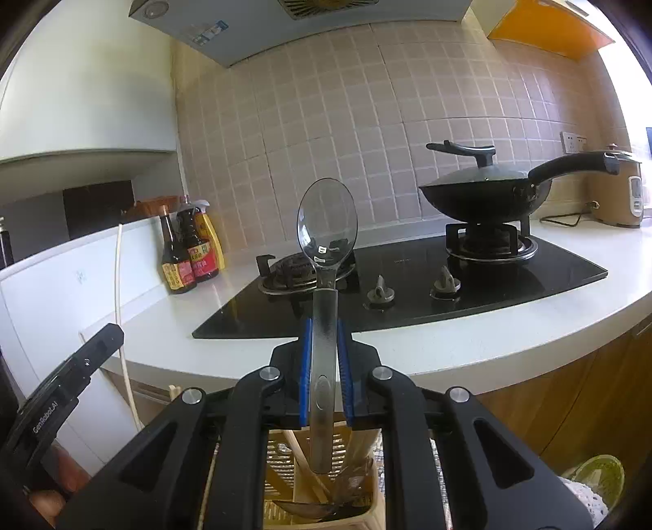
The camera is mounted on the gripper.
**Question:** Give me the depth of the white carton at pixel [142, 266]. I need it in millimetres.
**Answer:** no white carton visible

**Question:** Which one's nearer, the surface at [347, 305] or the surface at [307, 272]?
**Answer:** the surface at [347, 305]

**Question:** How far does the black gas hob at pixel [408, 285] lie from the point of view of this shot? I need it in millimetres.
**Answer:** about 399 mm

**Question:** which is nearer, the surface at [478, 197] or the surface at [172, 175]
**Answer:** the surface at [478, 197]

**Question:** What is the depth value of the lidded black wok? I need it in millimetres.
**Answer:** about 342 mm

